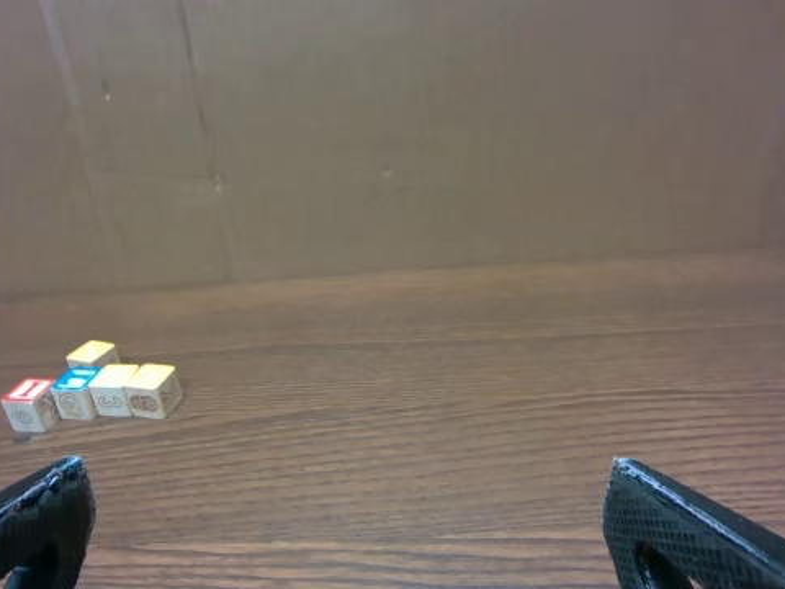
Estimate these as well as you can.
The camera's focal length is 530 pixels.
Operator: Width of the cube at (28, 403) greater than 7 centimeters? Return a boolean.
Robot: False
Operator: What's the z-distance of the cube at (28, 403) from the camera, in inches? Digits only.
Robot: 15.9
